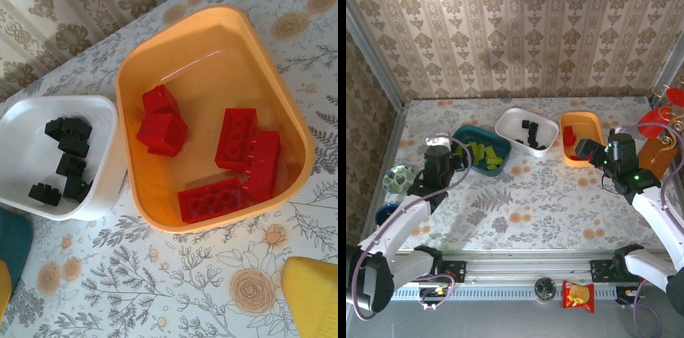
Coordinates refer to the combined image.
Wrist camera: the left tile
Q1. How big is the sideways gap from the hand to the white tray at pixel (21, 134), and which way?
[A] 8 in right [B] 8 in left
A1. B

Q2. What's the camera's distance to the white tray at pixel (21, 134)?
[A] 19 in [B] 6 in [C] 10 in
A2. A

